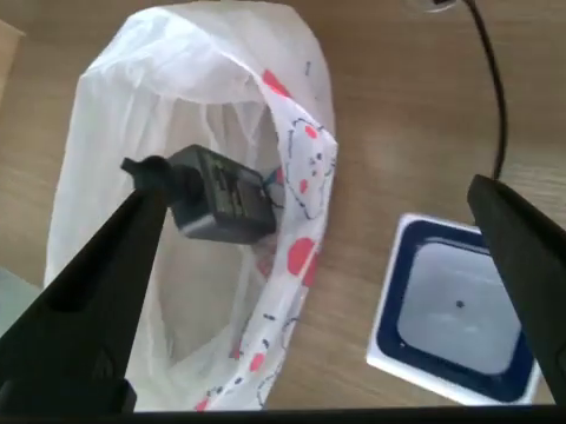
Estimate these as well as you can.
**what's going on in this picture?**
a gripper is over a wooden surface with an open white plastic bag holding a dark boxy object, and a blue and white square item sits off to the right.

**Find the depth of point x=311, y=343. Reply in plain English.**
Judging by eye, point x=311, y=343 is 324 millimeters from the camera.

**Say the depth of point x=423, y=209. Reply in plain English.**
In this image, the depth of point x=423, y=209 is roughly 301 millimeters.

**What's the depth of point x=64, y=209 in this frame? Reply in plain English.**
Point x=64, y=209 has a depth from the camera of 320 millimeters.

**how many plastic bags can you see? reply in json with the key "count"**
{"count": 1}

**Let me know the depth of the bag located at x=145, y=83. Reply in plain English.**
Seen from the camera, the bag located at x=145, y=83 lies at a depth of 346 millimeters.

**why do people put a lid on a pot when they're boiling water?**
the lid traps heat and steam, so the water boils faster.

